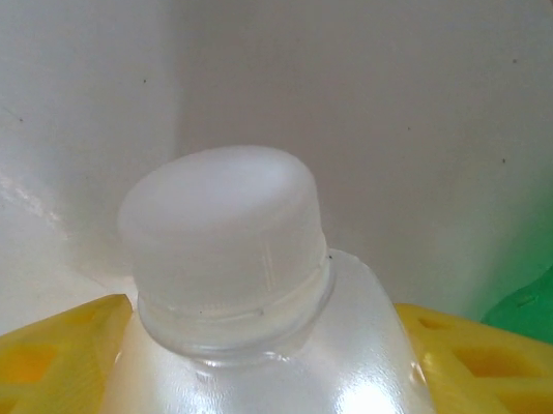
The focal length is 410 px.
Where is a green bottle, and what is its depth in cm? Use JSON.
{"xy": [535, 311], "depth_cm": 10.4}
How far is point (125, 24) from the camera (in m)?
0.076
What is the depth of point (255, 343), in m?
0.068
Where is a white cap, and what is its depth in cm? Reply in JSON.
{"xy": [220, 227], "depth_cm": 7.3}
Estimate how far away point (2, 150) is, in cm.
8.2
